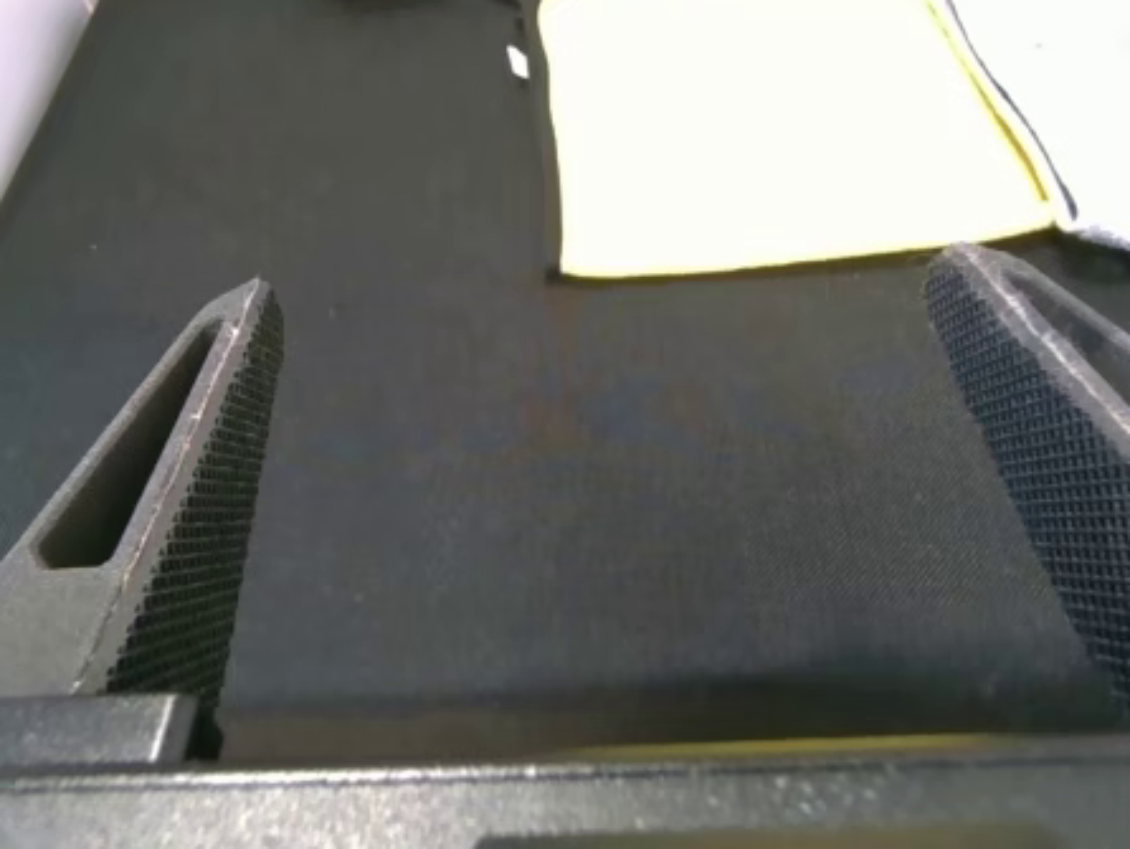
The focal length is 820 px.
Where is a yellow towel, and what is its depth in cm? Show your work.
Position in the image: (781, 135)
Opposite edges: (556, 138), (979, 89)
Span in the image = sqrt((979 - 556)^2 + (138 - 89)^2) = 426 px
Real span: about 25.0 cm
Depth = focal length * real span / span in the image = 820 * 25.0 / 426 = 48.1 cm
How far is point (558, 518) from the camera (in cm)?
33.3
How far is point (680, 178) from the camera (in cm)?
43.6
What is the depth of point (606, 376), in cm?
37.6
